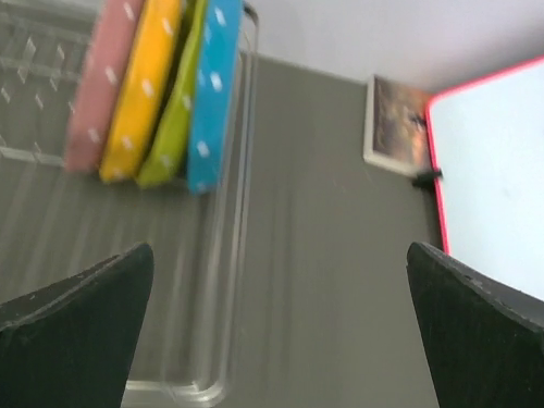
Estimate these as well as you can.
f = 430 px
Of point 214,147 and point 524,62, the one sitting further away is point 524,62.
The distance from the camera to point 17,280 is 0.381 meters.
Point 382,131 and point 404,361 differ in depth, and the closer of them is point 404,361.
The depth of point 31,269 is 0.388 meters.
Point 322,378 has a depth from the camera of 0.410 meters.
